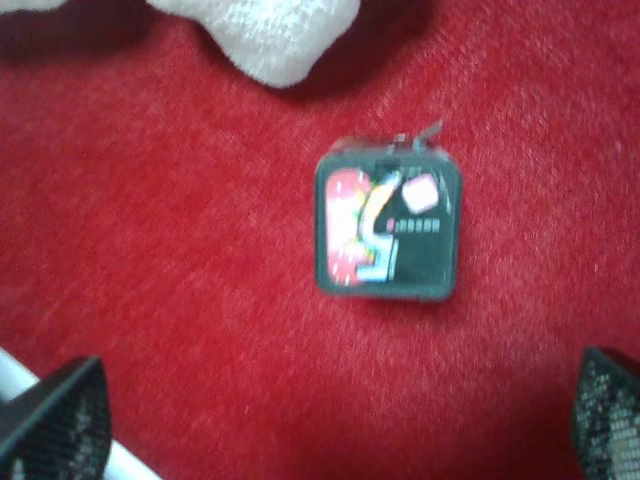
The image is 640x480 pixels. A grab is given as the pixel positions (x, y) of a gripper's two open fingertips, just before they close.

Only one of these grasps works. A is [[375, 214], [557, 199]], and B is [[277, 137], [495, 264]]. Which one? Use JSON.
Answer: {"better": "B", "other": "finger_hits_object"}

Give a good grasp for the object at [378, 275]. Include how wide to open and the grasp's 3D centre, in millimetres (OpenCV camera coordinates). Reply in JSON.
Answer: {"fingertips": [[289, 202], [483, 206]], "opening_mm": 65, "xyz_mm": [21, -12, 206]}

